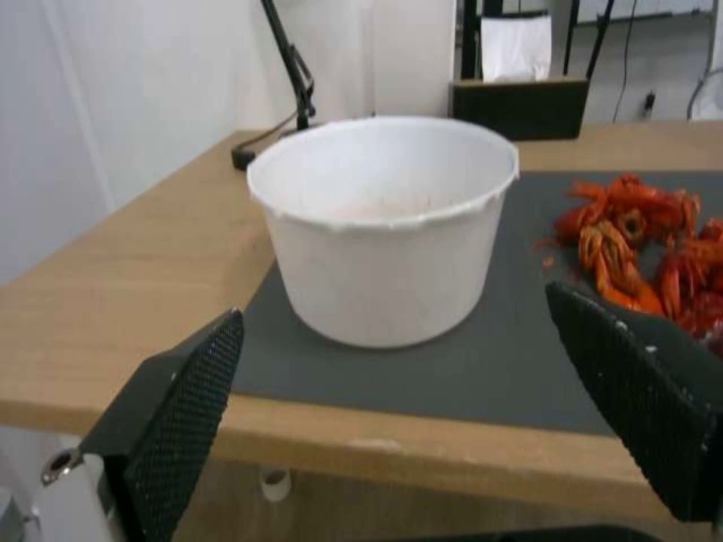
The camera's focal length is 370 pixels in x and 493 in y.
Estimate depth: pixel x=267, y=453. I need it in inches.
About 9.7 inches

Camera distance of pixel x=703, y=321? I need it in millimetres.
About 264 millimetres

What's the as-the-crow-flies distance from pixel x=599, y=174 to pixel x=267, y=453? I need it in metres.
About 0.529 metres

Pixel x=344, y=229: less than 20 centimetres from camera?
No

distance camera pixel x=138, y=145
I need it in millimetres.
About 933 millimetres

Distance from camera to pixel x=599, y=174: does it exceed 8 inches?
Yes

